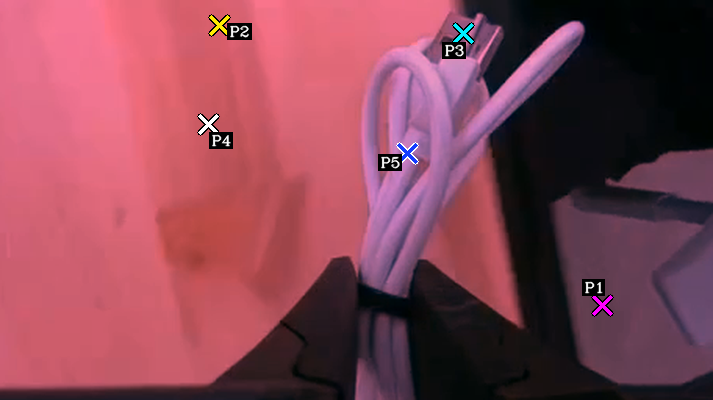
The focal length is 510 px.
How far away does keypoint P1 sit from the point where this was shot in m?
0.18
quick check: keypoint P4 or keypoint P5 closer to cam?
keypoint P5
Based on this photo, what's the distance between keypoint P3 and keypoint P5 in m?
0.03
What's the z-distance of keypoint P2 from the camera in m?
0.13
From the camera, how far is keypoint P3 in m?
0.11
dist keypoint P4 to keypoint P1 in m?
0.14
